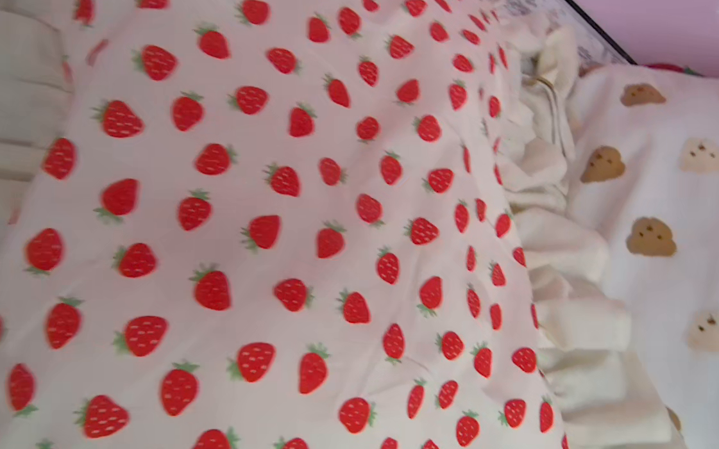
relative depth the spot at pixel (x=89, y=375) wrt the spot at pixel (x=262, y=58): -4.7cm
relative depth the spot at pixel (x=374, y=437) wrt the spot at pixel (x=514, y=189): -16.2cm
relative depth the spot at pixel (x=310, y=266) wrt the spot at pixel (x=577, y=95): -20.4cm
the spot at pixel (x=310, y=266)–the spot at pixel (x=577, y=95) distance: 35.2cm
